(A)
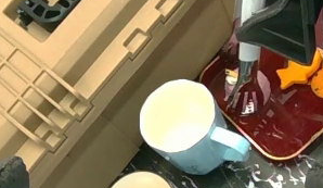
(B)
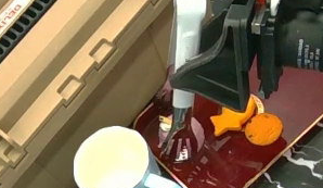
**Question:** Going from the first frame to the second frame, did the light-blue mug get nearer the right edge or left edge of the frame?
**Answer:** left edge

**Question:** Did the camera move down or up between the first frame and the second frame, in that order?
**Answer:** up

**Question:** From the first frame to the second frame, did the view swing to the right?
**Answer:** yes

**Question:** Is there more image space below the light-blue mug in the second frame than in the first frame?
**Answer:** no

